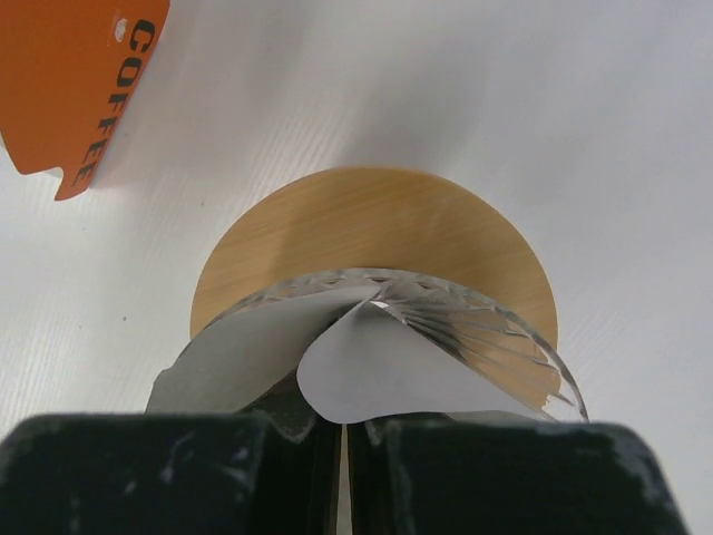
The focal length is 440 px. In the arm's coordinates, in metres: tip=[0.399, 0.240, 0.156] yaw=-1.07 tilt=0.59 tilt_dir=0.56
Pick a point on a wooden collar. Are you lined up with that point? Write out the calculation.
Wooden collar: pixel (373, 229)
Going straight down, the gripper lands at: (355, 242)
Offset right in the picture ≈ 0.009 m
Offset up in the picture ≈ 0.037 m
Picture right, in the arm's axes = (cos(yaw), sin(yaw)) = (cos(-1.07), sin(-1.07)) = (0.480, -0.877)
Picture up, in the arm's axes = (-sin(yaw), cos(yaw)) = (0.877, 0.480)
Move = offset right × picture right + offset up × picture up = 0.009 × (0.480, -0.877) + 0.037 × (0.877, 0.480) = (0.037, 0.010) m
New position = tip + move = (0.399, 0.240) + (0.037, 0.010) = (0.436, 0.250) m
Distance to move = √(0.037² + 0.010²) = 0.038 m
Lined up (within 0.02 m)? 0.038 ≥ 0.02, so no
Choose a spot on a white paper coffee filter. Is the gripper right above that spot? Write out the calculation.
White paper coffee filter: pixel (390, 368)
Going straight down, the gripper lands at: (355, 242)
Offset right in the picture ≈ 0.011 m
Offset up in the picture ≈ 0.020 m, ignoring height (the point only appears below the landing spot because of the viewpoint)
Picture right, in the arm's axes = (cos(yaw), sin(yaw)) = (cos(-1.07), sin(-1.07)) = (0.480, -0.877)
Picture up, in the arm's axes = (-sin(yaw), cos(yaw)) = (0.877, 0.480)
Move = offset right × picture right + offset up × picture up = 0.011 × (0.480, -0.877) + 0.020 × (0.877, 0.480) = (0.023, 0.000) m
New position = tip + move = (0.399, 0.240) + (0.023, 0.000) = (0.422, 0.240) m
Distance to move = √(0.023² + 0.000²) = 0.023 m
Lined up (within 0.02 m)? 0.023 ≥ 0.02, so no
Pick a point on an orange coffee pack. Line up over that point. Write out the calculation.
Orange coffee pack: pixel (78, 78)
Going straight down, the gripper lands at: (355, 242)
Offset right in the picture ≈ -0.122 m
Offset up in the picture ≈ 0.087 m
Picture right, in the arm's axes = (cos(yaw), sin(yaw)) = (cos(-1.07), sin(-1.07)) = (0.480, -0.877)
Picture up, in the arm's axes = (-sin(yaw), cos(yaw)) = (0.877, 0.480)
Move = offset right × picture right + offset up × picture up = -0.122 × (0.480, -0.877) + 0.087 × (0.877, 0.480) = (0.018, 0.149) m
New position = tip + move = (0.399, 0.240) + (0.018, 0.149) = (0.417, 0.389) m
Distance to move = √(0.018² + 0.149²) = 0.150 m
Already lined up (within 0.02 m)? 0.150 ≥ 0.02, so no
